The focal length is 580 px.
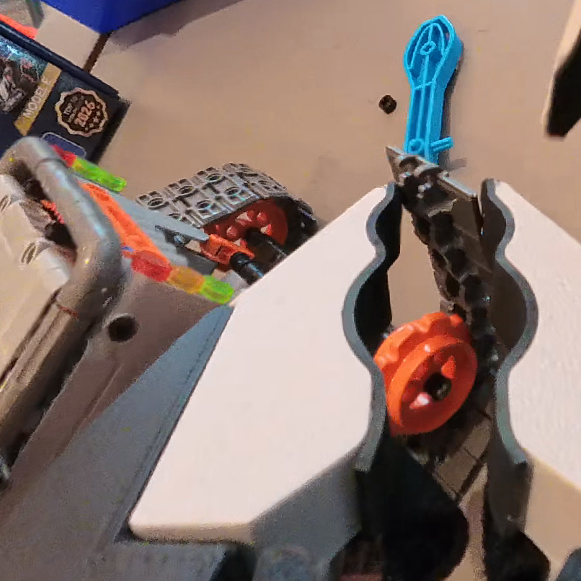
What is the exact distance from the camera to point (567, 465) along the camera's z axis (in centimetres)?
6.4

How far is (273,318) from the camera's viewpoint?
0.096 metres

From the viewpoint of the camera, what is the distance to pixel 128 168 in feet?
1.345

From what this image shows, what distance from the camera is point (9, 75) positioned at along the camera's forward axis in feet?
1.319

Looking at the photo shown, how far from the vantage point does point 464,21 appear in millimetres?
239

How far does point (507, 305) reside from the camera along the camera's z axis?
98 millimetres

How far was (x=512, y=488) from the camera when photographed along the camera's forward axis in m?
0.069

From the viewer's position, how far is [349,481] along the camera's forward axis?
7.1 centimetres

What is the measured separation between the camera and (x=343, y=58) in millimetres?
291
